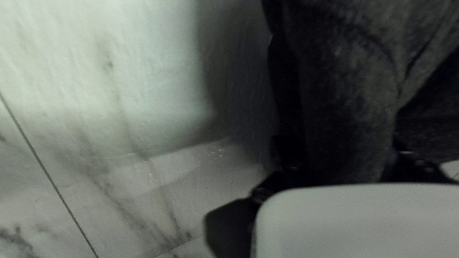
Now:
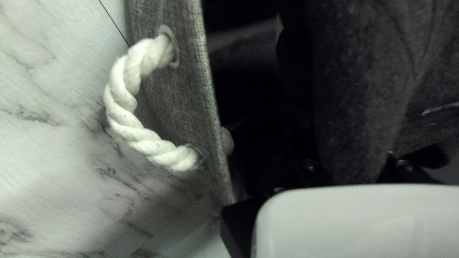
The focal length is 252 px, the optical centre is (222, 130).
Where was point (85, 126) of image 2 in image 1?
out of view
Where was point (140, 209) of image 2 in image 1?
out of view
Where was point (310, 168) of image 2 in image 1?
on the gripper
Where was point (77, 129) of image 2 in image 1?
out of view
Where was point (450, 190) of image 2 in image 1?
on the gripper
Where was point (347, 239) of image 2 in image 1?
on the gripper
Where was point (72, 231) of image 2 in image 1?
out of view
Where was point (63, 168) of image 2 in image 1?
out of view
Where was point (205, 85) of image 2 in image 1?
moved
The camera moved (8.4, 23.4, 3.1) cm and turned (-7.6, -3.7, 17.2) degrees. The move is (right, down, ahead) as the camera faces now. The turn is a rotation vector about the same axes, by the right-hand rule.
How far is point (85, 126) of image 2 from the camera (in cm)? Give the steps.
Match in image 1: out of view, so can't triangulate
Depth ≈ 21.9 cm
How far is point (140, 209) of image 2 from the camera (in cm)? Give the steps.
Match in image 1: out of view, so can't triangulate
Depth ≈ 28.4 cm
